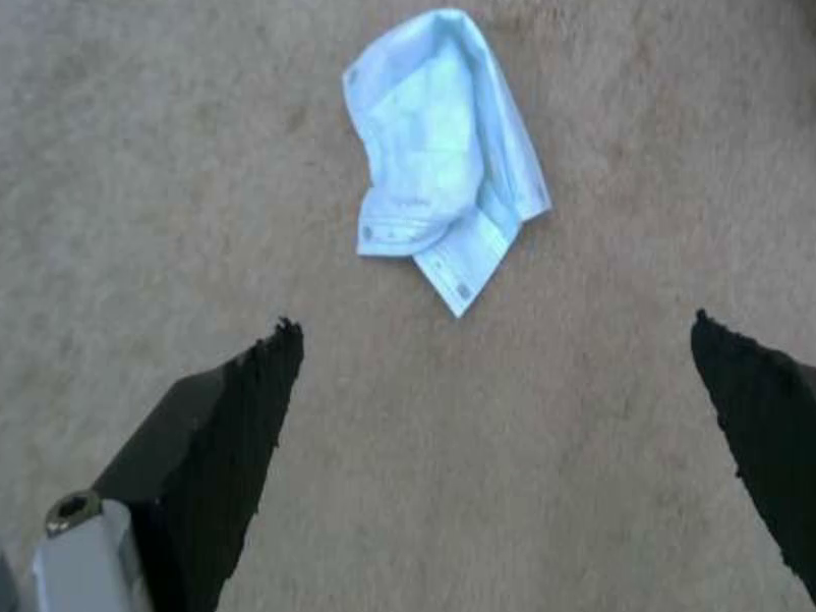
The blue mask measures 9.7 centimeters across.
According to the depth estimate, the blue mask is 27.4 centimeters from the camera.
